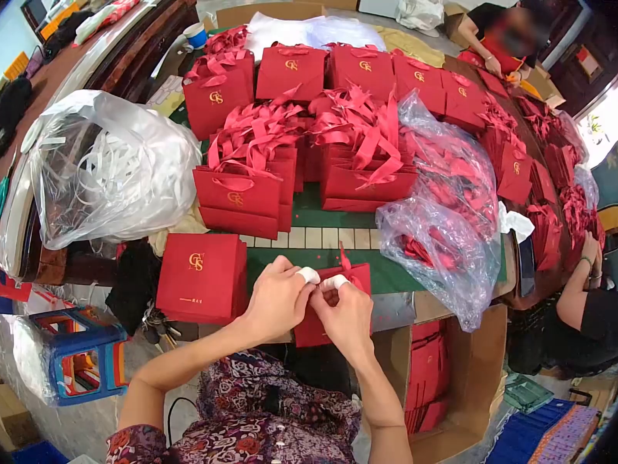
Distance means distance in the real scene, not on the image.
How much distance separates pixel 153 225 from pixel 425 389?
0.946 metres

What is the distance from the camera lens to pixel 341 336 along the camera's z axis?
0.308m

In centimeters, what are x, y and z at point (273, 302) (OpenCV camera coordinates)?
(-4.5, 9.0, 29.4)

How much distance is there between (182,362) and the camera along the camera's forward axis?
0.258 metres

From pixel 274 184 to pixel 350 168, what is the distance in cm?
11.5

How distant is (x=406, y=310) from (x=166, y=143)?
1.703 ft

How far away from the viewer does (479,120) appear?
0.463 meters

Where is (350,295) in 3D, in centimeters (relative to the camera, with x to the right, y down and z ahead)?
(5.7, 8.7, 31.7)

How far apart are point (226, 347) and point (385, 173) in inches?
12.56

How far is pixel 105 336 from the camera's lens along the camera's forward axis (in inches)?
21.64

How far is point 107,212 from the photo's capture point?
0.738ft

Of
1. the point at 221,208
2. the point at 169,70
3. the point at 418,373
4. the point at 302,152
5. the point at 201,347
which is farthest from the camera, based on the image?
the point at 418,373

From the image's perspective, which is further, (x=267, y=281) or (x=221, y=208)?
(x=221, y=208)

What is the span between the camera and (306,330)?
393mm

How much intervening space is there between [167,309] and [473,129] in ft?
2.695

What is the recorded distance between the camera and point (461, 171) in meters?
0.387

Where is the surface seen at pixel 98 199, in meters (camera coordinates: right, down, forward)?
(-0.322, -0.051, 0.258)

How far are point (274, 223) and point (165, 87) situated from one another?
54.3cm

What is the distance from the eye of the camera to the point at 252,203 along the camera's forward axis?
37.3 cm

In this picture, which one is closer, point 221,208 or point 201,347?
point 201,347

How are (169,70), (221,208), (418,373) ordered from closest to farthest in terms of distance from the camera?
(221,208), (169,70), (418,373)

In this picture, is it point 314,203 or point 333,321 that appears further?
point 314,203

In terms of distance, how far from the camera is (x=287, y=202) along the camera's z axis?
0.394 m
